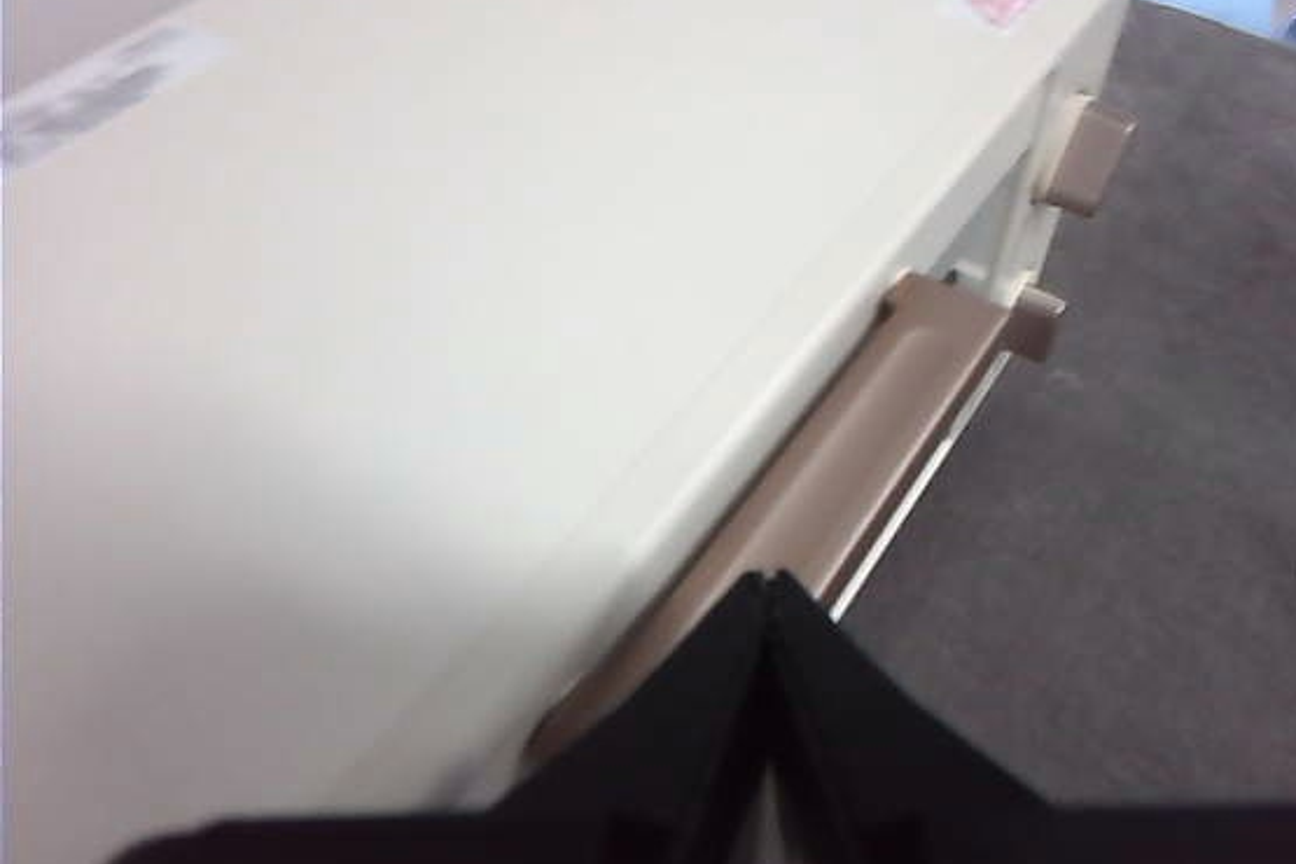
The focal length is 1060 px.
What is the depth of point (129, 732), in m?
0.157
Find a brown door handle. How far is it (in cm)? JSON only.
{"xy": [823, 498], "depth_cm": 20.5}
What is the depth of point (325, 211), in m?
0.232
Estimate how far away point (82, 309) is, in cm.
21.2
